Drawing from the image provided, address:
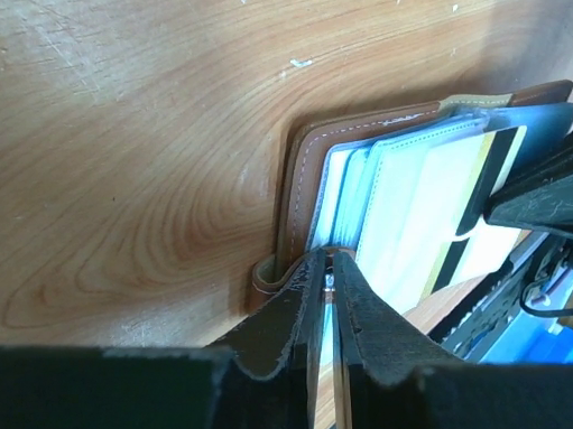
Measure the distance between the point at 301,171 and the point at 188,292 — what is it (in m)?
0.042

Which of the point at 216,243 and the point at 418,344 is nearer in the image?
the point at 418,344

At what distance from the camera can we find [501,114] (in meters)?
0.166

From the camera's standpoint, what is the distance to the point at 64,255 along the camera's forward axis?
9.7 centimetres

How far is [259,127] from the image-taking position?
0.116m

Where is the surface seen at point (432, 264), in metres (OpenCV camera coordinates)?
(0.060, 0.021, 0.195)

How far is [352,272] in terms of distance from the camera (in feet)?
0.390

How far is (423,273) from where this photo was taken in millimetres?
195

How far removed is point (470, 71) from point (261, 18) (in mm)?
106

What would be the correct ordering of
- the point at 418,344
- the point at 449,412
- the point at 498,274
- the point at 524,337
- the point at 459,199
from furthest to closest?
the point at 524,337, the point at 498,274, the point at 459,199, the point at 418,344, the point at 449,412

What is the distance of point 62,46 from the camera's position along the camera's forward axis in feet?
0.256

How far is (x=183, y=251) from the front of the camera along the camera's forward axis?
0.118 m

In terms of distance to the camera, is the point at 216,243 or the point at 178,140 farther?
the point at 216,243

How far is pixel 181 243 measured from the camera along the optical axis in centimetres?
11.6

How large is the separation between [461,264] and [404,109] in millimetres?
98

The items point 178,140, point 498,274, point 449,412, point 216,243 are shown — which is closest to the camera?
point 449,412

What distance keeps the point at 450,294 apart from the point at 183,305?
21.2 cm

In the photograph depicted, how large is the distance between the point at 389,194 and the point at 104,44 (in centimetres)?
9.4

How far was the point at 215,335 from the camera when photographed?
5.61 inches

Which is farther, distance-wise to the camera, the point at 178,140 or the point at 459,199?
the point at 459,199

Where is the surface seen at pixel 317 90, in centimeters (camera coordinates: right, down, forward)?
(0.8, -3.2, 12.4)

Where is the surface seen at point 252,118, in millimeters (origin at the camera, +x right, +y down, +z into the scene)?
(-8, -22, 113)

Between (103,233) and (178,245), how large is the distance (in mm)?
20
